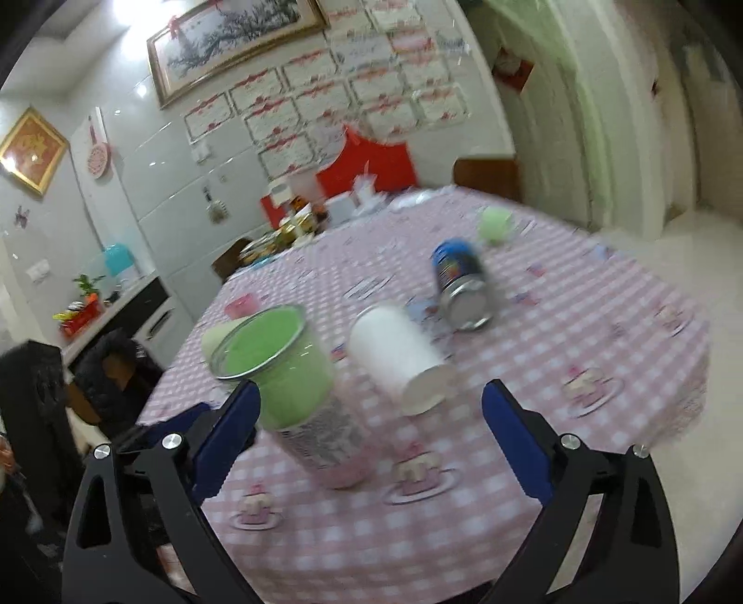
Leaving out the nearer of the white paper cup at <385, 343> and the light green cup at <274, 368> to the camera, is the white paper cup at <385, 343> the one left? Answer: yes
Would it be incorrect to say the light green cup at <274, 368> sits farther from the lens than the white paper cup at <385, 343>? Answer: yes
